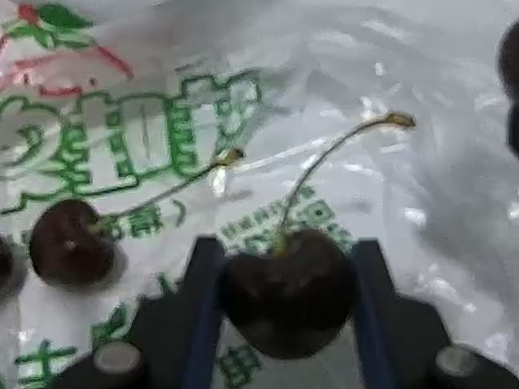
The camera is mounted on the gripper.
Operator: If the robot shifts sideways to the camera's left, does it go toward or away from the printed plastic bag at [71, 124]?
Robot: toward
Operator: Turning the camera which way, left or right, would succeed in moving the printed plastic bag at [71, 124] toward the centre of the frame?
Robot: left
